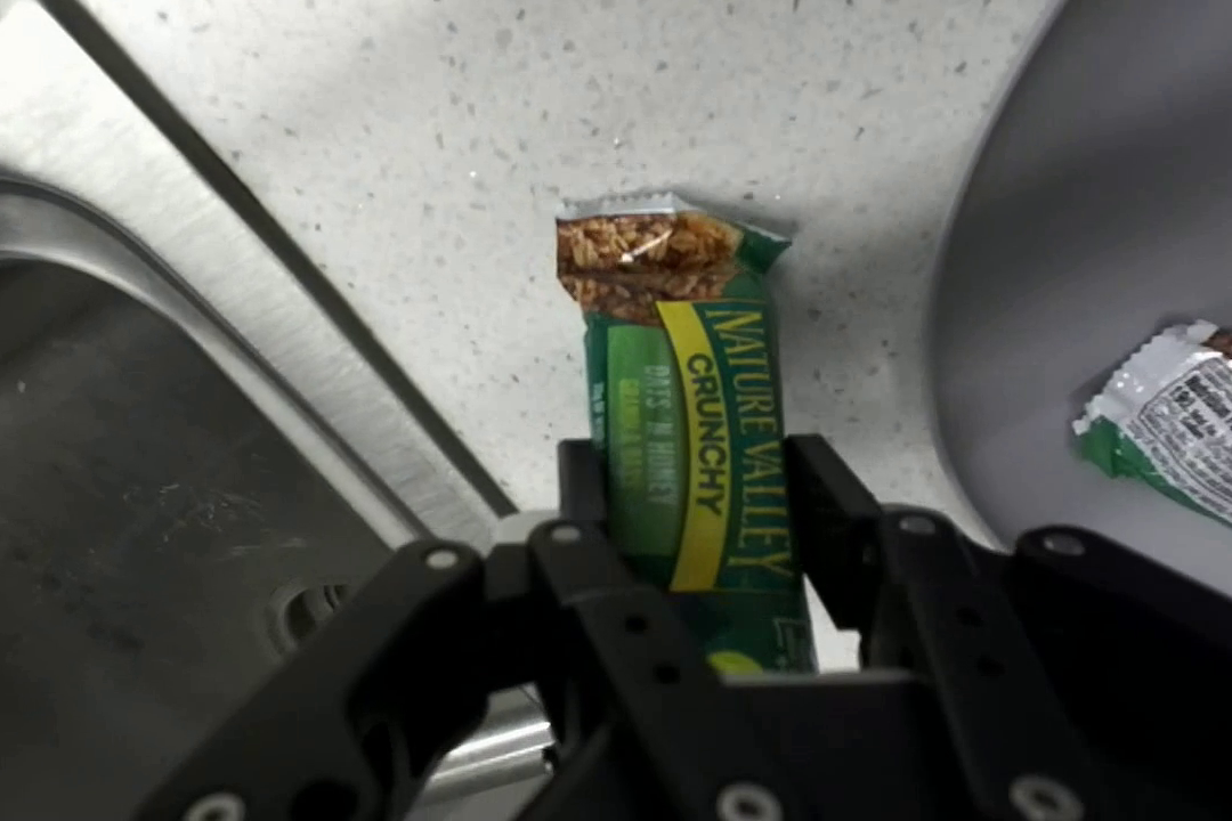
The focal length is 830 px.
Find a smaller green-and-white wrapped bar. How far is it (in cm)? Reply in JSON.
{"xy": [1201, 427], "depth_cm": 20.6}
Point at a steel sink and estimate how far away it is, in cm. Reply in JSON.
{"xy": [113, 148], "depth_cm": 20.5}
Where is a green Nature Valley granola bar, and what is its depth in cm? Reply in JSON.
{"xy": [688, 383], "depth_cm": 16.6}
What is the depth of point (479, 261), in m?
0.216
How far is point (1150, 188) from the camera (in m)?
0.188
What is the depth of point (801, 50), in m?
0.181
